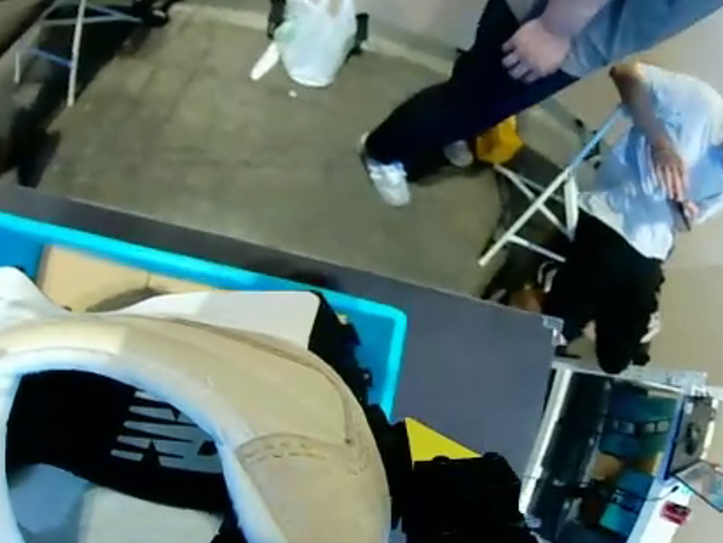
the spot at [173, 393] depth from viewpoint:
0.07 meters
distance the spot at [406, 137] to the spot at [500, 177]:
0.67 meters
camera range to the spot at [500, 177]:
1.46 meters
